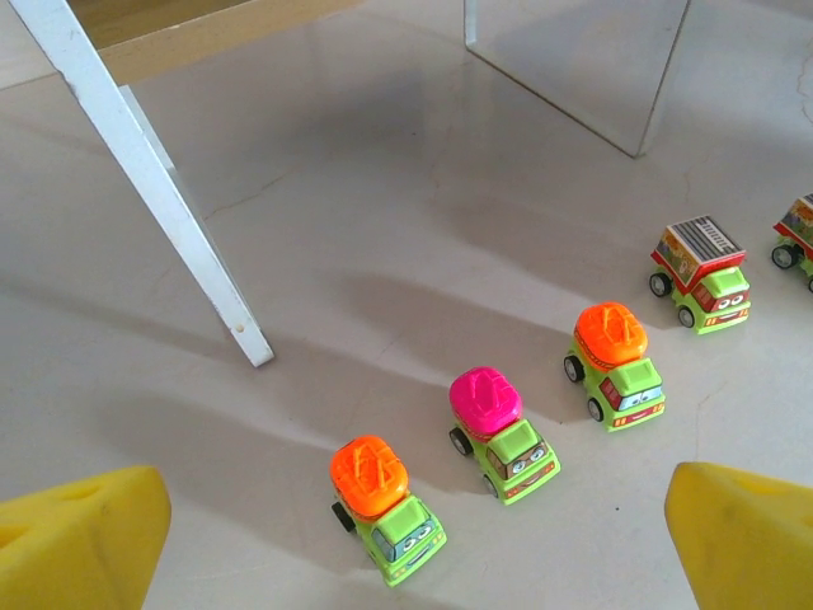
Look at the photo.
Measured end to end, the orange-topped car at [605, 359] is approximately 5.4 cm.
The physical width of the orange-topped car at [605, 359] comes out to 3.6 cm.
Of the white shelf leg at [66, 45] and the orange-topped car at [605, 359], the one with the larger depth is the orange-topped car.
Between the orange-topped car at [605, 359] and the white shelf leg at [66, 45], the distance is 21.6 cm.
